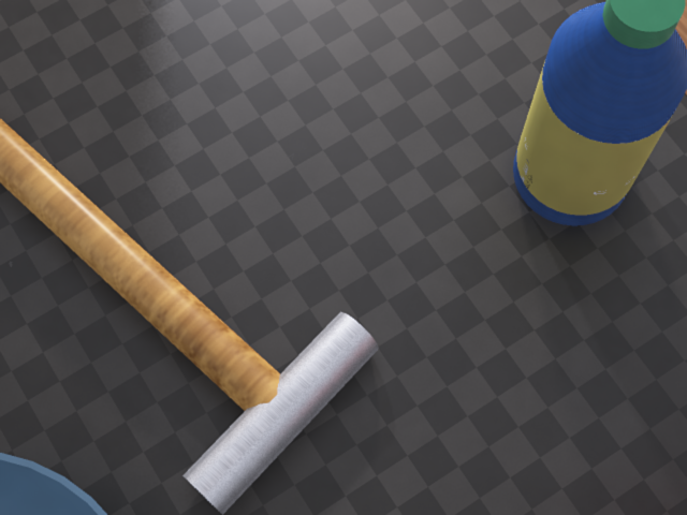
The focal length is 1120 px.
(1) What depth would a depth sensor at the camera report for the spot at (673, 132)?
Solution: About 0.609 meters from the camera.
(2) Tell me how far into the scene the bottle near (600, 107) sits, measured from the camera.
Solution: Maybe 0.479 meters.
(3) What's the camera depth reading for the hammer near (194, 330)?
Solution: Maybe 0.547 meters.
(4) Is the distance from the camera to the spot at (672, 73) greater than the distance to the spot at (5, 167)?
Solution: no
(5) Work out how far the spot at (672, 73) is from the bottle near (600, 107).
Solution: Estimated: 0.033 meters.
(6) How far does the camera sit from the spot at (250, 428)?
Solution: Somewhere near 0.529 meters.
